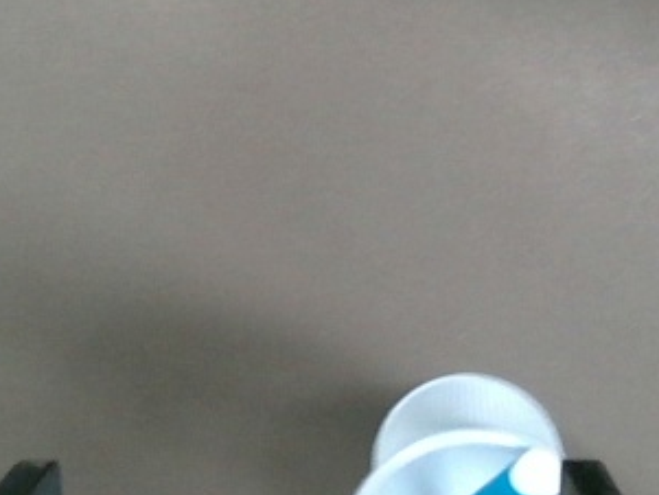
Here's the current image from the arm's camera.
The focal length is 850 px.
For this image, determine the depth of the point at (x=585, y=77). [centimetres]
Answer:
35.8 centimetres
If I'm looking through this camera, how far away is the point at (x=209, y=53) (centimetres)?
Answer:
38.1 centimetres
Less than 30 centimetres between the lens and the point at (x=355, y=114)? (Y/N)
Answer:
N
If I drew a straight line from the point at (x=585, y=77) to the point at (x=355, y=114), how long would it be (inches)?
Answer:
4.0 inches
